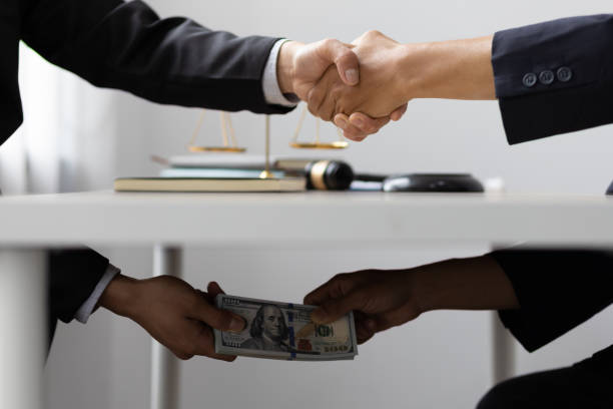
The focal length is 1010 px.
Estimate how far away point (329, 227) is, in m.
0.683
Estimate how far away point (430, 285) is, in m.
1.178
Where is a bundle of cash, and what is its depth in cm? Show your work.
Pixel: (284, 332)
Opposite edges: (215, 330), (356, 343)
Size in the image = √((356 − 215)² + (343 − 330)²) = 142 px
Actual size ≈ 15.7 cm
Distance = focal length × actual size / size in the image = 1010 × 15.7 / 142 = 111.7 cm
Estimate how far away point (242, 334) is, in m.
1.102
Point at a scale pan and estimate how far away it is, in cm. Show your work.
Pixel: (217, 149)
Opposite edges: (188, 147), (245, 149)
Size in the image = √((245 − 188)² + (149 − 147)²) = 57 px
Actual size ≈ 8.1 cm
Distance = focal length × actual size / size in the image = 1010 × 8.1 / 57 = 143.5 cm
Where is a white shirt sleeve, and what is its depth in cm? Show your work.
Pixel: (273, 80)
Opposite edges: (274, 43), (277, 104)
Size in the image = √((277 − 274)² + (104 − 43)²) = 61 px
Actual size ≈ 7.5 cm
Distance = focal length × actual size / size in the image = 1010 × 7.5 / 61 = 124.2 cm
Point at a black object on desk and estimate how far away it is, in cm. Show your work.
Pixel: (433, 182)
Opposite edges: (383, 182), (482, 184)
Size in the image = √((482 − 383)² + (184 − 182)²) = 99 px
Actual size ≈ 11.0 cm
Distance = focal length × actual size / size in the image = 1010 × 11.0 / 99 = 112.2 cm
